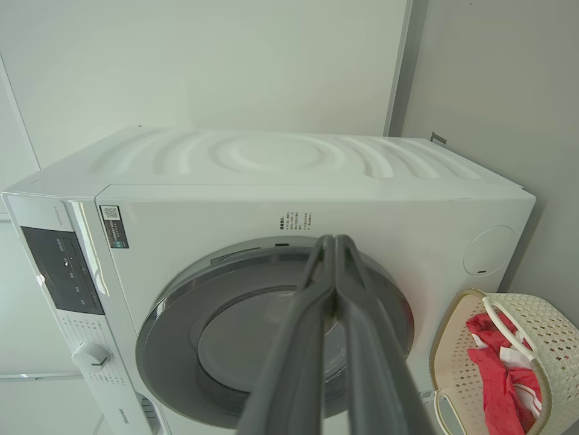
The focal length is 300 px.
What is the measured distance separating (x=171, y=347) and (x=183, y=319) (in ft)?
0.220

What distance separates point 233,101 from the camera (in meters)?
0.921

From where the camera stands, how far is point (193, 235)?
0.430m

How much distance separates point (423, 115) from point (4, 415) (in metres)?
2.054

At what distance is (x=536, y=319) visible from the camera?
39.3 centimetres

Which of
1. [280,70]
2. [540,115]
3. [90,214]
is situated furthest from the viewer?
[280,70]

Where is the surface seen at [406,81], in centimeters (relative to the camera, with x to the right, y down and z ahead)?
(36.1, -42.3, 90.7)

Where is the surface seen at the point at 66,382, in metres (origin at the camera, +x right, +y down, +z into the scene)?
(-0.915, 0.677, 1.235)

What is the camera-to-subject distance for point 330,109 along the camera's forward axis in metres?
0.936

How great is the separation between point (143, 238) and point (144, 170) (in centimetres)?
12.8

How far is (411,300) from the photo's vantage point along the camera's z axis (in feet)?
1.636

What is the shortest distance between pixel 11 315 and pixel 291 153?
1.299m

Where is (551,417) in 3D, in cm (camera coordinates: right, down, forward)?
(31.5, 24.1, 29.6)

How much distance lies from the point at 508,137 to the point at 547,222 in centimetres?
22.3

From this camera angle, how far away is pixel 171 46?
0.858m

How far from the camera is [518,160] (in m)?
0.562

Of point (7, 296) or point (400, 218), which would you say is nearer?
point (400, 218)

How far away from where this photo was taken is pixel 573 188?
1.418ft

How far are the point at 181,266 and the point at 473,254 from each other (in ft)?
1.511

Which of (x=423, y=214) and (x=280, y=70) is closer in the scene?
(x=423, y=214)

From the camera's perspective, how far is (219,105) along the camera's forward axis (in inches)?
36.52

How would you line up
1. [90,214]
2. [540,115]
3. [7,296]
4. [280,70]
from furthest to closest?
[7,296], [280,70], [540,115], [90,214]

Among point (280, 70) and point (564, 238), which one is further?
point (280, 70)
